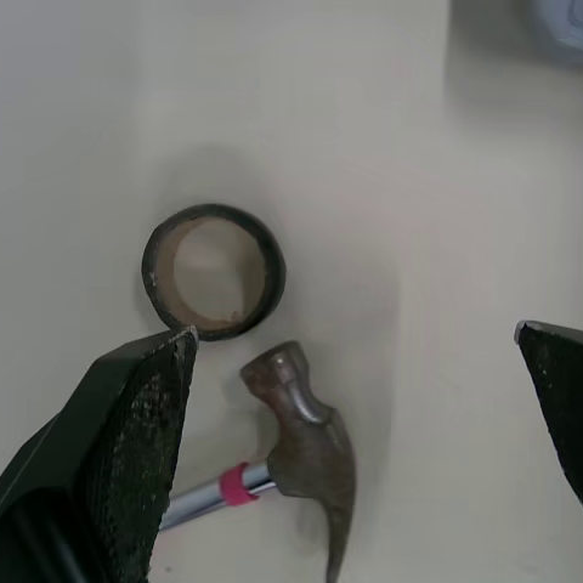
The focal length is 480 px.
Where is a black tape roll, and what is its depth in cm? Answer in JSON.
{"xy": [176, 315], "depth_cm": 14.2}
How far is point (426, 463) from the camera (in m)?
0.141
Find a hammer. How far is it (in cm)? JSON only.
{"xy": [309, 464], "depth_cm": 13.3}
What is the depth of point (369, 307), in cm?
14.1
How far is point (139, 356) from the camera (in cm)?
7.5
